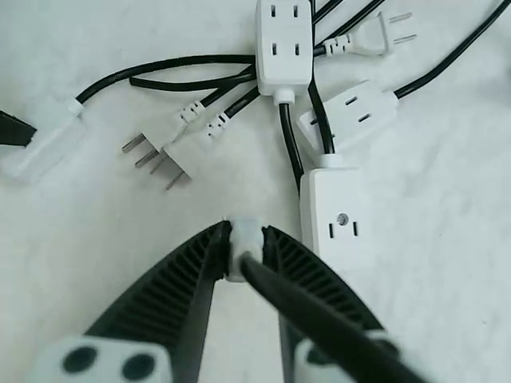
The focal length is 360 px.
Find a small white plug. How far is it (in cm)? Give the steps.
Position in the image: (242, 237)
Endpoints: (229, 248), (262, 251)
Size in pixels = sqrt((262 - 229)^2 + (251 - 248)^2) = 33 px
True size ≈ 1.1 cm
Depth = focal length * true size / size in pixels = 360 * 1.1 / 33 = 12.0 cm
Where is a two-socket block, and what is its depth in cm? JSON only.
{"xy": [284, 41], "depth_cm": 19.5}
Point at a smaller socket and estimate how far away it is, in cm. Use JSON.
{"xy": [352, 112], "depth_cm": 19.5}
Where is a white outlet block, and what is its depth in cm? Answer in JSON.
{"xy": [335, 211], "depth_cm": 17.4}
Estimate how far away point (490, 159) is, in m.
0.199
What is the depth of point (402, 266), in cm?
18.9
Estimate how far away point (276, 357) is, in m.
0.184
